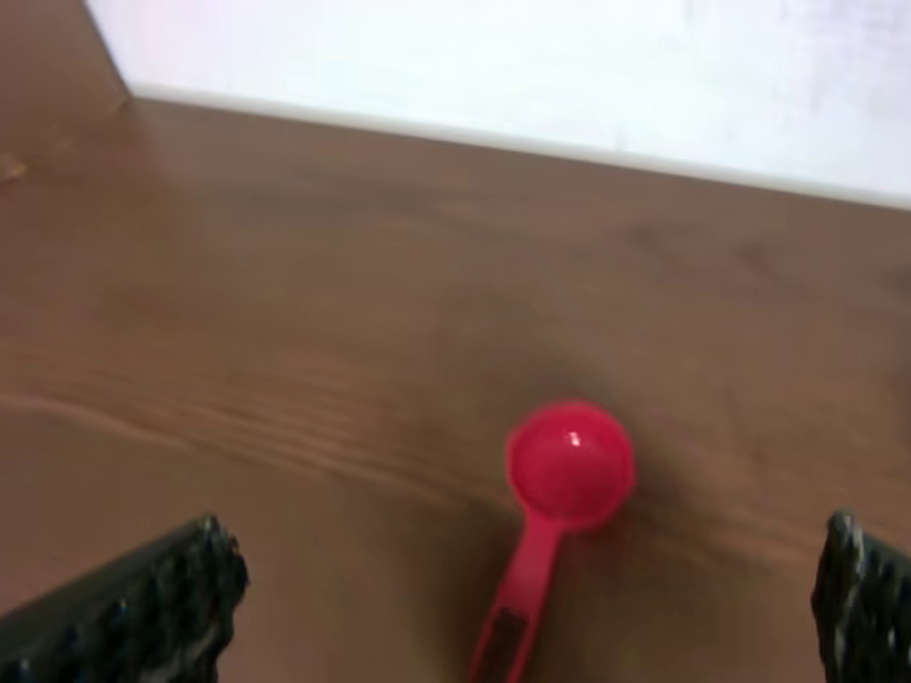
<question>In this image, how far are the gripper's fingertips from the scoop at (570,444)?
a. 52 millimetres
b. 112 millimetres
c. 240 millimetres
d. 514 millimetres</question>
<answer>c</answer>
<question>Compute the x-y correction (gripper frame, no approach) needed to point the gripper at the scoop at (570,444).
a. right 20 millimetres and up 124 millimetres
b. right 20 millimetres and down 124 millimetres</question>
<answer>b</answer>
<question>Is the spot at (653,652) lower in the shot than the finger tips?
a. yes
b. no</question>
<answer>a</answer>
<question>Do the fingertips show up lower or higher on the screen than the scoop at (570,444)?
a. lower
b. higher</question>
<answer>a</answer>
